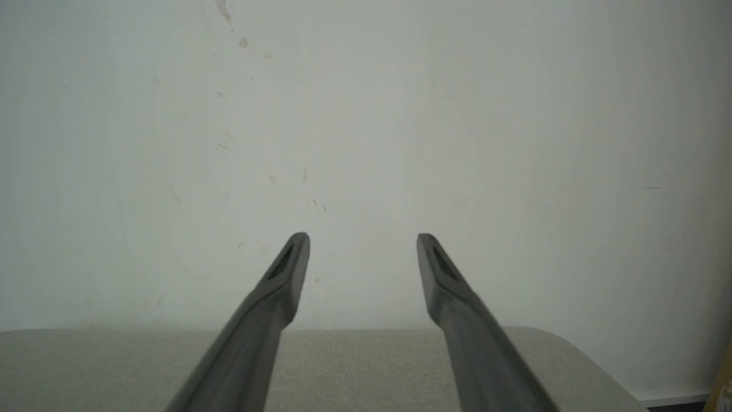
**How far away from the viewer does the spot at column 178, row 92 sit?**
About 19.7 in.

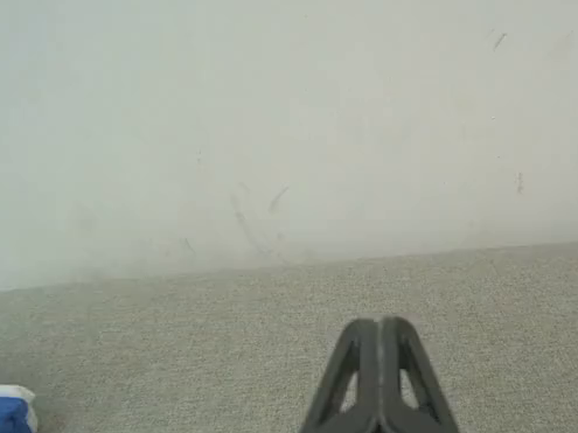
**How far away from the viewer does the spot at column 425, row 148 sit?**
About 20.0 in.

